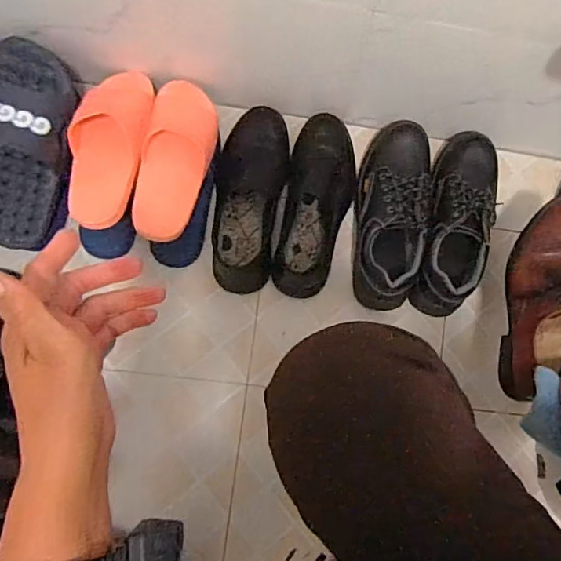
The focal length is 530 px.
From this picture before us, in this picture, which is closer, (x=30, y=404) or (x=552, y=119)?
(x=30, y=404)

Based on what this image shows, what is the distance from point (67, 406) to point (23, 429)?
0.031m

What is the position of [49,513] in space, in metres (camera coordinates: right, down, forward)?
(-0.128, 0.132, 0.310)

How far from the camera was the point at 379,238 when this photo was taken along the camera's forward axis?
2.486 ft

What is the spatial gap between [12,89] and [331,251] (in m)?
0.479

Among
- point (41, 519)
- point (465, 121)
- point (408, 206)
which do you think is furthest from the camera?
point (465, 121)

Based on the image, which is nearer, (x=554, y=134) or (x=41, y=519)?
(x=41, y=519)

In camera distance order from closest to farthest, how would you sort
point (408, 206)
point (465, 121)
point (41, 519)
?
1. point (41, 519)
2. point (408, 206)
3. point (465, 121)

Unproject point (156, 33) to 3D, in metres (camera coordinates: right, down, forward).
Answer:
(-0.178, -0.366, 0.838)

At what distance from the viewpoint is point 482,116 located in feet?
2.715

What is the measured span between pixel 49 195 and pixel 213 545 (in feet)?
1.830

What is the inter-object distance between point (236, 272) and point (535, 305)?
42.2 centimetres

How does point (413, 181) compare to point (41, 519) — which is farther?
point (413, 181)

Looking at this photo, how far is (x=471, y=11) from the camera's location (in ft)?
2.061

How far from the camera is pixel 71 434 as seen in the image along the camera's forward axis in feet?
1.045

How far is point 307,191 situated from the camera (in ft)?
2.694

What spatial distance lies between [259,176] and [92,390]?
559 millimetres

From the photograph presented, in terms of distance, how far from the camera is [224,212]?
823mm

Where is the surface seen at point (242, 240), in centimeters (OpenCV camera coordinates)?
(-5.2, -5.9, 80.9)

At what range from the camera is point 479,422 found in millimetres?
812

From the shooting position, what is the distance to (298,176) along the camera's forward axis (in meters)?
0.828

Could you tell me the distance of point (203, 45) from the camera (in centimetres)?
84.3

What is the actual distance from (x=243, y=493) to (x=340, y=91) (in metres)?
0.634
